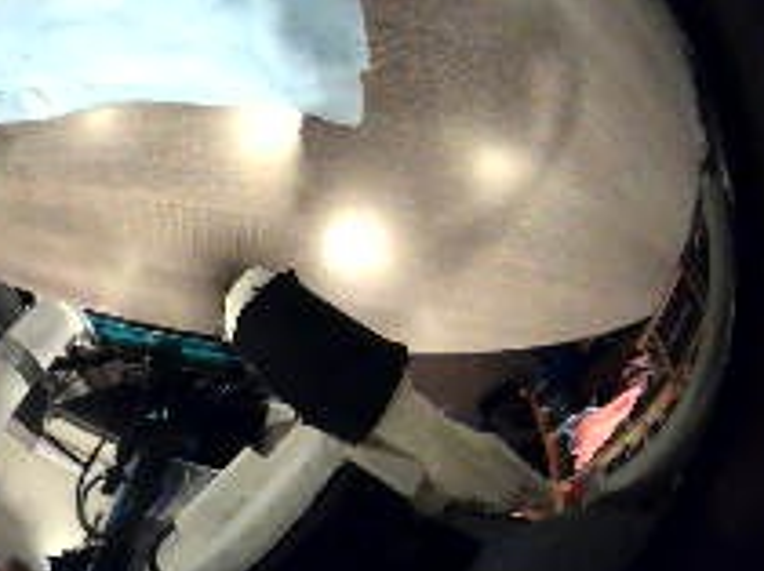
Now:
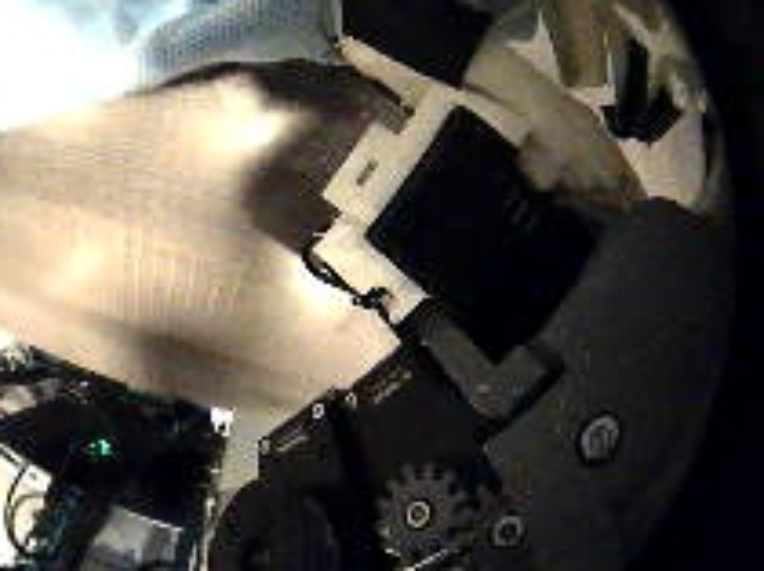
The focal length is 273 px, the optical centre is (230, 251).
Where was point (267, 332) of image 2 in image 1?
[280, 260]
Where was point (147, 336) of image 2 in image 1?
[195, 279]
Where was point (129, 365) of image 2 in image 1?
[183, 310]
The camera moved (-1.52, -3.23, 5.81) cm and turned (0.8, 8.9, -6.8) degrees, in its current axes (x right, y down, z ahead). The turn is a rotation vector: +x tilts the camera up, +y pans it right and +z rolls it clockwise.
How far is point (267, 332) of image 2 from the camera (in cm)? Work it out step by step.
Same point in image 1: (280, 260)
Lens distortion: small
With the camera's turn undone = (280, 260) rotated by (-0.8, -8.9, 6.8) degrees = (236, 267)
Disparity in y = 267 - 332 = -65 px
Pixels from centre = 267 - 251 = 16 px
Depth = (focal length * move down - pixels from centre * move ahead) / disparity = (273 * (-3.23) - 16 * 5.81) / (-65) = (-881.79 - 92.96) / (-65) = -974.75 / (-65) = 15.0 cm
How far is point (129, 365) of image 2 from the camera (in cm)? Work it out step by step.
Same point in image 1: (183, 310)
Lens distortion: too large to triangulate
Depth by eye: about 18.6 cm
